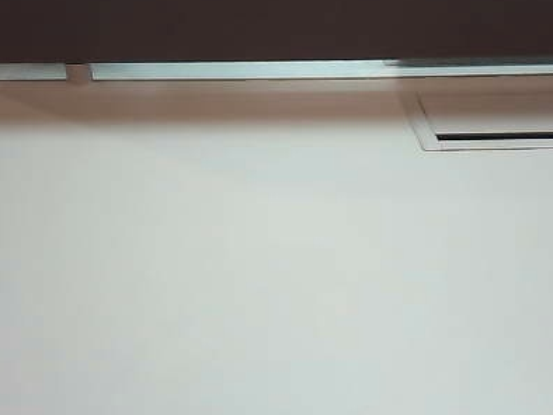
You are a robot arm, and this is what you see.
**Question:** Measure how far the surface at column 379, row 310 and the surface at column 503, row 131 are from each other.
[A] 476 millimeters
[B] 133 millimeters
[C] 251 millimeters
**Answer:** C

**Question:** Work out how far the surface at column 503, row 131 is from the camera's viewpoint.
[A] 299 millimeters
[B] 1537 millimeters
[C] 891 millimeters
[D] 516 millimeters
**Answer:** D

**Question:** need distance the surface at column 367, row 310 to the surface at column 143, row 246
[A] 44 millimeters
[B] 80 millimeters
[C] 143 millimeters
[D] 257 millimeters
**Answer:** C

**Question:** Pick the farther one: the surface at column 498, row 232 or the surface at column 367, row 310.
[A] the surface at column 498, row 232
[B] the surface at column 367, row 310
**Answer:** A

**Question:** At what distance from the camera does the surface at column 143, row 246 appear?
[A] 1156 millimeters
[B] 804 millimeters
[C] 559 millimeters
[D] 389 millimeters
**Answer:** D

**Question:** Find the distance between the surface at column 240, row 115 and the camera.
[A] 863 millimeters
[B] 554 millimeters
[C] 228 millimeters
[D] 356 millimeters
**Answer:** B

